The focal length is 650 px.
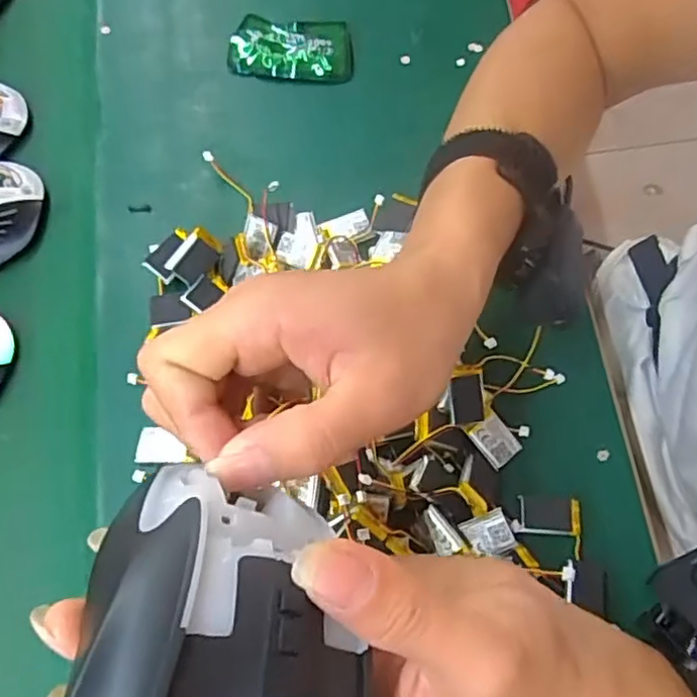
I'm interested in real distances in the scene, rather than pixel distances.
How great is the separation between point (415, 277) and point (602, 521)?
0.635ft

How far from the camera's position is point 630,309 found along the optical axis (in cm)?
48.4

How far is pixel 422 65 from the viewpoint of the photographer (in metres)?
0.460

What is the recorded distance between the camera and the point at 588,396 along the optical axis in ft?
1.199

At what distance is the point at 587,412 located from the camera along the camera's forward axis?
0.362 meters

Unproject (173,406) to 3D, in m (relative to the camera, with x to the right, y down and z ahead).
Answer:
(-0.054, 0.018, 0.202)

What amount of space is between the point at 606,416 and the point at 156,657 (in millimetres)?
290

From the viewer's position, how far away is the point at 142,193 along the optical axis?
0.433 m

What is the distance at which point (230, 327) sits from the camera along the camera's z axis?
8.02 inches

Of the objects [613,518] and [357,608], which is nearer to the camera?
[357,608]

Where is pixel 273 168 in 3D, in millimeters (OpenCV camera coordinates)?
(-49, -120, 441)

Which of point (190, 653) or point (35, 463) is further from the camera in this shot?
point (35, 463)

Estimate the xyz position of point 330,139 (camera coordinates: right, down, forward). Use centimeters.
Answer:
(-1.1, -14.0, 44.3)

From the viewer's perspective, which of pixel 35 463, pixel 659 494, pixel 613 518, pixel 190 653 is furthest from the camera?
pixel 659 494

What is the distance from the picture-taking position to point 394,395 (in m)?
0.212

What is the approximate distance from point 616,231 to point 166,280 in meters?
1.179

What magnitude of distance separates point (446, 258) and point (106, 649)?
171 millimetres

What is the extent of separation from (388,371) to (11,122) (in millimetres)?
388

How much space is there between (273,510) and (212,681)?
6.4 cm

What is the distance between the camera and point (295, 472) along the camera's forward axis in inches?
7.91

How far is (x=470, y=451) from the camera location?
349mm

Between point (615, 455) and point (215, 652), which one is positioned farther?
point (615, 455)

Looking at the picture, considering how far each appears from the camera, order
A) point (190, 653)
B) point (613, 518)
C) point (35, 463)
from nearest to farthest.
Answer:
point (190, 653)
point (613, 518)
point (35, 463)
